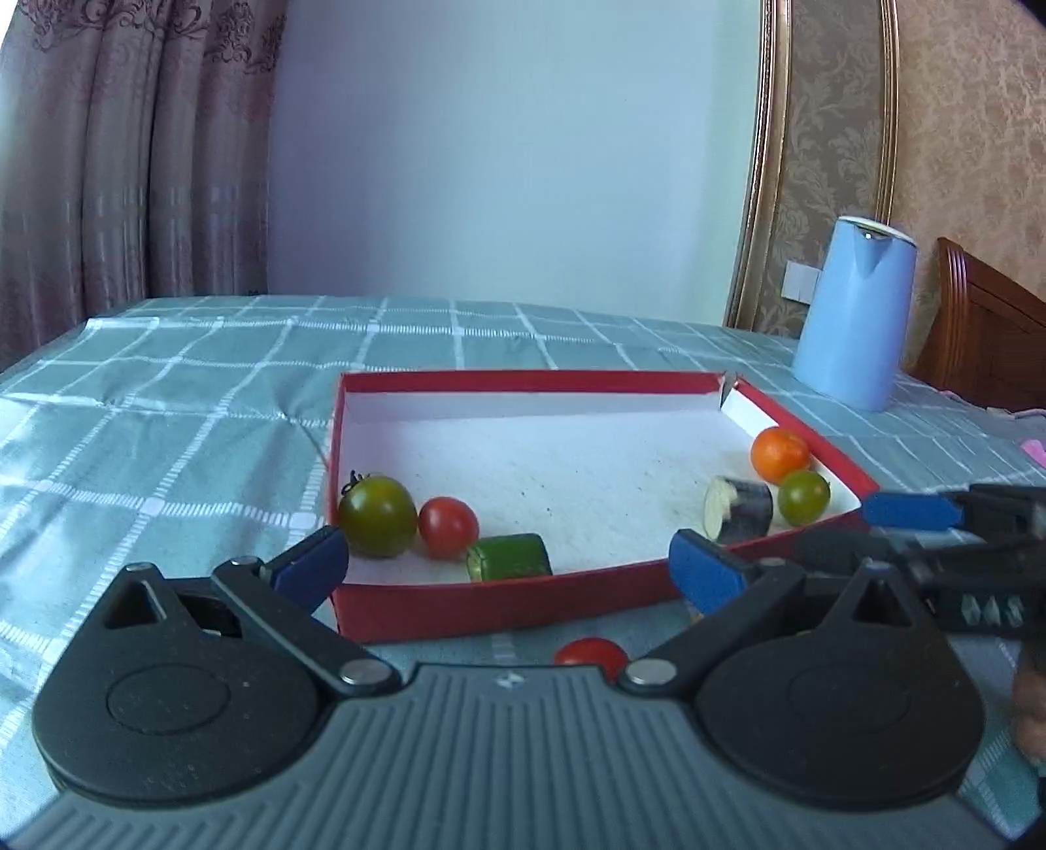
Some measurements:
Would the blue kettle be cut away before the middle if you cropped the photo bit by bit from its left side?

no

To bring the blue kettle into the middle of the view after focusing on the red cherry tomato at (448, 526), should I tell the operator to pan right or left?

right

A time-of-flight sensor at the camera times light round trips. Which gives the shorter round trip: the green tomato at (376, 509) or the blue kettle?

the green tomato

Assuming the blue kettle and the green tomato at (376, 509) were identical in real size, which would cover fewer pixels, the green tomato at (376, 509) or the blue kettle?

the blue kettle

